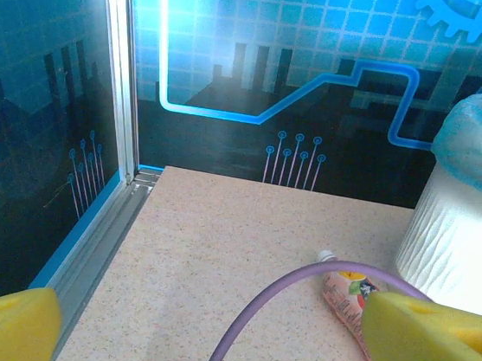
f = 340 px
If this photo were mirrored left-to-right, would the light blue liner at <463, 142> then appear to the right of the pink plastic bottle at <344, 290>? No.
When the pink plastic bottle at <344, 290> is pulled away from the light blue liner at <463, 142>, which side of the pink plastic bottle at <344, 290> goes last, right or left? Right.
